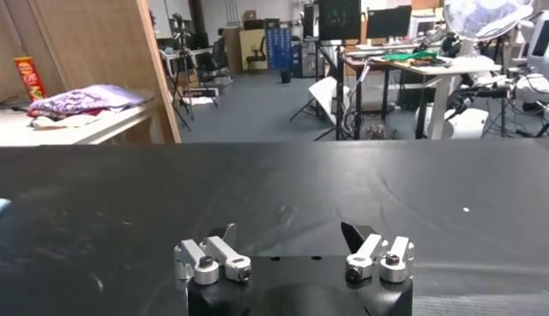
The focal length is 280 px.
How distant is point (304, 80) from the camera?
218.89 inches

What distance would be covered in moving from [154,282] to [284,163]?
0.991 feet

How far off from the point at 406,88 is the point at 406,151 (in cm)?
339.0

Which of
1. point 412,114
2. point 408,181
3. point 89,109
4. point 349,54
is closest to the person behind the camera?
point 408,181

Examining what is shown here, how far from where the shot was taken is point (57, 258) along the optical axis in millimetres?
343

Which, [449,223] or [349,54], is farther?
[349,54]

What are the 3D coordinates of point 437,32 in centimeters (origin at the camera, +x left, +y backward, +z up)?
(-143.5, -249.6, 116.4)

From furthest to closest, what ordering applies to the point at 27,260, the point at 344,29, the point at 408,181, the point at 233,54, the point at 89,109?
1. the point at 233,54
2. the point at 344,29
3. the point at 89,109
4. the point at 408,181
5. the point at 27,260

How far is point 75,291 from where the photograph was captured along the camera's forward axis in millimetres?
295

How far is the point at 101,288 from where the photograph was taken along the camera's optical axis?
0.970ft

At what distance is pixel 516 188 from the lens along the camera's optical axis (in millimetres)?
402

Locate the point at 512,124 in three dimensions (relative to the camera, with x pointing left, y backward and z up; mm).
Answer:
(-2211, -2625, 357)

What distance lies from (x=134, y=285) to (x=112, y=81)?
1352 mm

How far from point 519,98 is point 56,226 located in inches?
64.41

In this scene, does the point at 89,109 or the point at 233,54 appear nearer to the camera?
the point at 89,109

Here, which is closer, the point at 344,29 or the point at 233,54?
the point at 344,29

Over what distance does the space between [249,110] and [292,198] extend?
3.60 meters

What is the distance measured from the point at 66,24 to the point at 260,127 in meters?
2.13

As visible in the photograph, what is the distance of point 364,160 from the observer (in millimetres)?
517

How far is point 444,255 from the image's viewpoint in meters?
0.30

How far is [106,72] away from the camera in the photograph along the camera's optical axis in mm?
1345

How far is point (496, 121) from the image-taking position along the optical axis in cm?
272.1

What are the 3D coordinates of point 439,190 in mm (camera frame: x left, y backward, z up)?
(-239, -413, -40)
